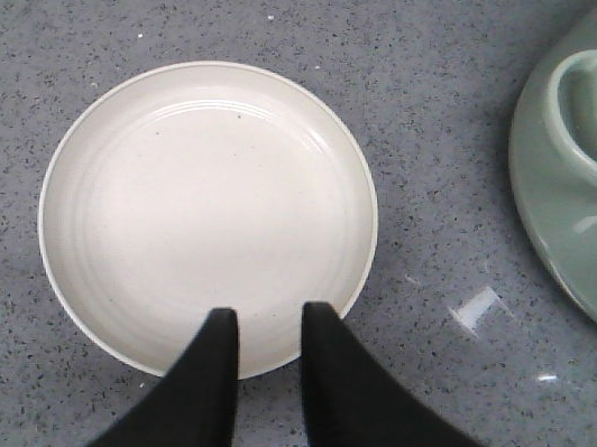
The surface at 42,115 has a depth from the camera of 36 cm.
Of the surface at 296,44 and the surface at 561,428, the lower depth value goes to the surface at 561,428.
Comparing the surface at 410,25 and the surface at 195,74, the more distant object is the surface at 410,25.
The surface at 363,312 and the surface at 296,44 sit about 20 cm from each other.
The camera is separated from the surface at 93,235 by 33 cm.
In this image, the depth of the surface at 363,312 is roughly 35 cm.
